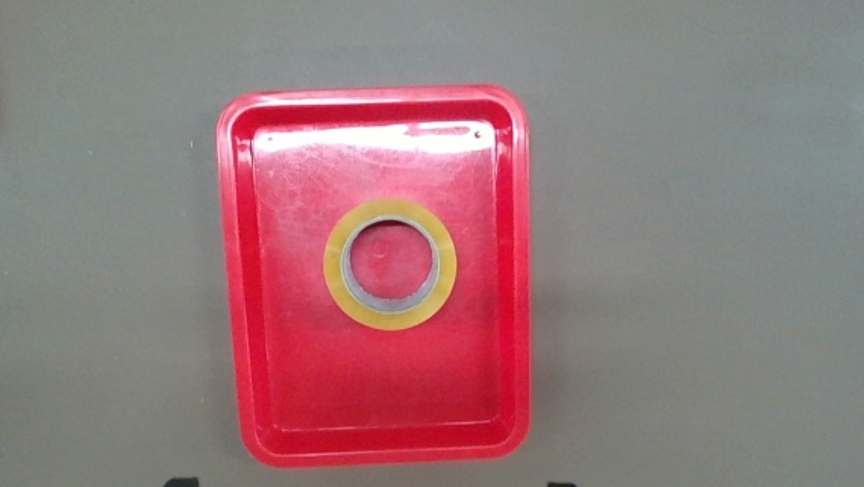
What width must the gripper clear to close on the tape at pixel (391,314)? [cm] Answer: roughly 11.0 cm
Quick one: depth of the tape at pixel (391,314)? [cm] Answer: roughly 50.1 cm
